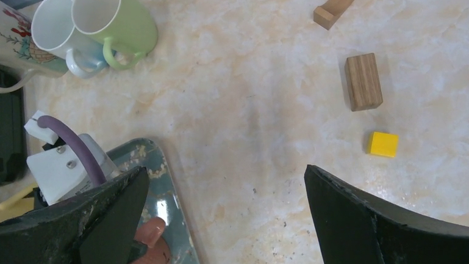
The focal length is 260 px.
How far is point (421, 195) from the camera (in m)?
0.296
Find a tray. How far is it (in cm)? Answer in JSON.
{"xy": [138, 152], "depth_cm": 40.7}
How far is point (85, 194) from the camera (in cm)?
9.8
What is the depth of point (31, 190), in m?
0.381
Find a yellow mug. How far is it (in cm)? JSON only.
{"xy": [16, 206], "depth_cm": 36.5}
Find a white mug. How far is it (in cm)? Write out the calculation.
Location: (52, 8)
Opposite edges: (41, 2), (89, 77)
Size in the image = √((89 - 41)² + (77 - 2)²) = 89 px
True size ≈ 13.5 cm
Depth = focal length · true size / size in the image = 260 · 13.5 / 89 = 39.4 cm
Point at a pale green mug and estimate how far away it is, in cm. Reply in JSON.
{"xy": [119, 22], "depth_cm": 33.8}
